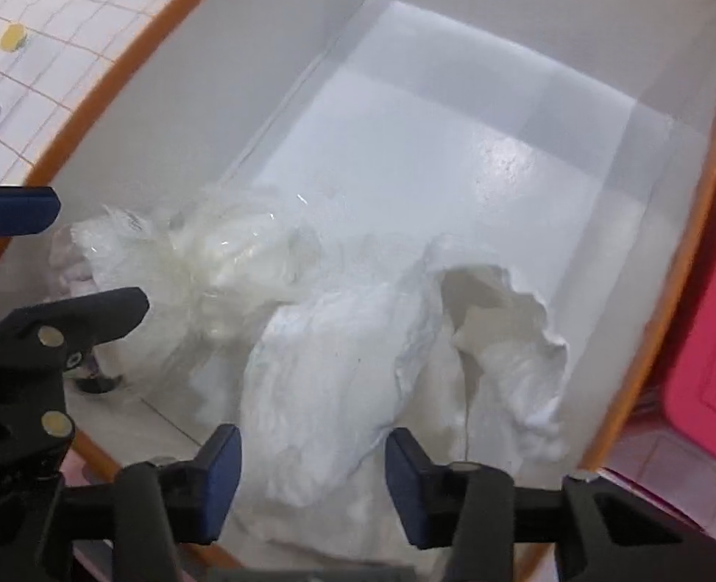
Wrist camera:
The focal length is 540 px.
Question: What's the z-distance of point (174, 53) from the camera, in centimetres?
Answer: 21.1

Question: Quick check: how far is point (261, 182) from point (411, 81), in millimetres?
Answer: 104

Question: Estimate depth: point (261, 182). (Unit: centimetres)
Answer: 29.6

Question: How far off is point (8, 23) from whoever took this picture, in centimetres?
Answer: 39.7

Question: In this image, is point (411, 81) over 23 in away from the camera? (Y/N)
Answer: N

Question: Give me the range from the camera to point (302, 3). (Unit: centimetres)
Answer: 27.0

